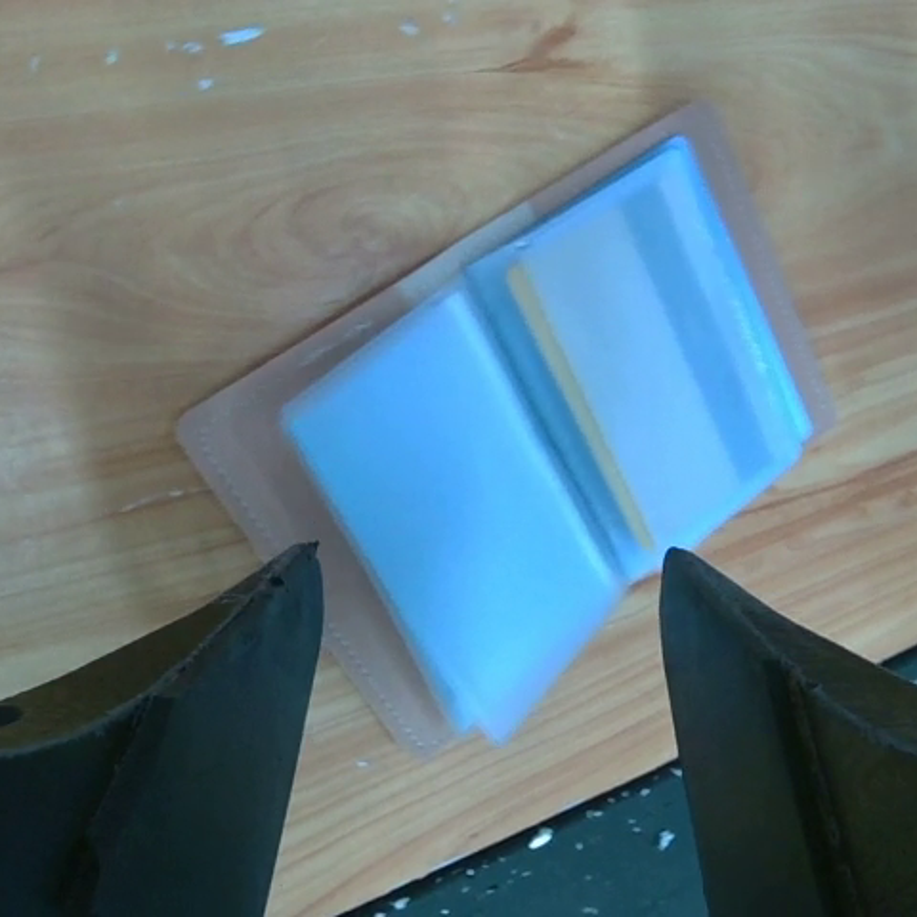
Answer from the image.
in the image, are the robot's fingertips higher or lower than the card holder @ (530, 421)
Lower
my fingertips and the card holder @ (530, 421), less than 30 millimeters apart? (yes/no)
No
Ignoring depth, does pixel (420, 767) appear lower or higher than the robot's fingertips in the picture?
Lower
